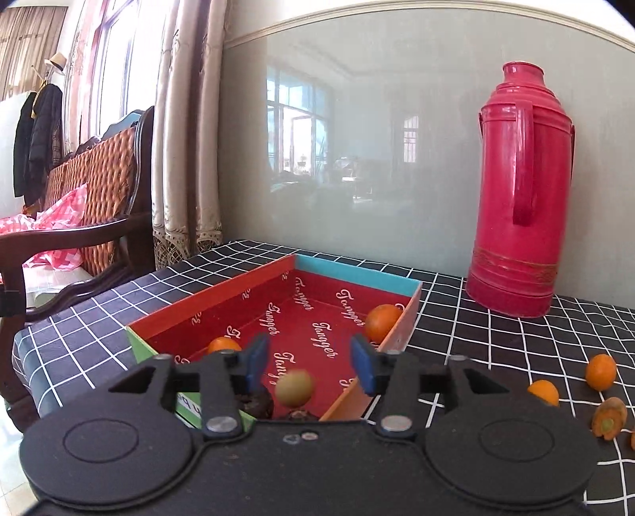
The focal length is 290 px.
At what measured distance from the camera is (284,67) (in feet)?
1.829

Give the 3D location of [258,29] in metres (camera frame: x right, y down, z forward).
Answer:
(-0.130, -0.606, 0.555)

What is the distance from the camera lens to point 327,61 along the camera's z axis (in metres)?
0.508

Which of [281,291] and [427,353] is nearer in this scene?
[427,353]

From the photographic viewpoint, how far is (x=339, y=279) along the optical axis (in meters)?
0.354

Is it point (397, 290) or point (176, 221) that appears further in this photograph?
point (176, 221)

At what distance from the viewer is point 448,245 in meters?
0.493

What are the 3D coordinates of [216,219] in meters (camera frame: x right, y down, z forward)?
(-0.227, -0.120, 0.678)

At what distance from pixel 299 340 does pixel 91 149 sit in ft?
4.414

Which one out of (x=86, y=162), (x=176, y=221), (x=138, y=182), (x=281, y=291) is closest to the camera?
(x=281, y=291)

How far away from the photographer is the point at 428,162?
1.558 feet

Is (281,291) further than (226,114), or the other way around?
(226,114)

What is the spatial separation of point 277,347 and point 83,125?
6.315 ft

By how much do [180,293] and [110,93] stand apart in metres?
1.545

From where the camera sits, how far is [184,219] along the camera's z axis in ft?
2.083

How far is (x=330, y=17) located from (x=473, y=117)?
37.9 cm

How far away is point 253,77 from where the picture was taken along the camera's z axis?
60.2 centimetres

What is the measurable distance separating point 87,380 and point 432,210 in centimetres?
55.9

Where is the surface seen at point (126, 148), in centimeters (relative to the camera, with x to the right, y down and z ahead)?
(-54.6, -35.8, 69.9)

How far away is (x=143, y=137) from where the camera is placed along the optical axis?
660mm

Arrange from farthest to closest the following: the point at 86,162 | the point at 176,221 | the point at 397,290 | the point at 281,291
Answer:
the point at 86,162
the point at 176,221
the point at 281,291
the point at 397,290

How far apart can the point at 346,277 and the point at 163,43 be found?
2.407 ft

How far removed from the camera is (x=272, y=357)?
0.265 m
